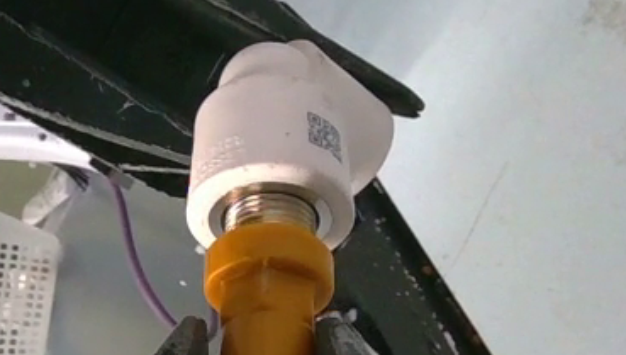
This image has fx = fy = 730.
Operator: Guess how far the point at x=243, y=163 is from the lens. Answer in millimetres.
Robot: Approx. 155 mm.
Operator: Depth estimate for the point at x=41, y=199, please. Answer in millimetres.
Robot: Approx. 899 mm.
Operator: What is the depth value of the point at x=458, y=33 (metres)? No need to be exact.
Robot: Approx. 0.47 m.
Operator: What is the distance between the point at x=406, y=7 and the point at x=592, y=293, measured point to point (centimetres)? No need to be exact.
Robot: Approx. 24 cm.
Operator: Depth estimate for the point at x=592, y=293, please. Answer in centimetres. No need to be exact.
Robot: Approx. 37 cm.
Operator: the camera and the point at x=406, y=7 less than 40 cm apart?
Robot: No.
